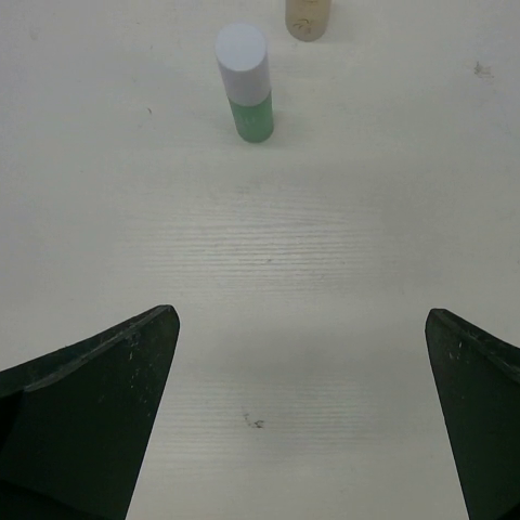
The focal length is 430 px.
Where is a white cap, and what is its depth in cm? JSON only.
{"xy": [241, 42], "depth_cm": 23.7}
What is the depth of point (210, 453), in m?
0.33
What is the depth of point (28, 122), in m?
0.34
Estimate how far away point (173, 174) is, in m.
0.34
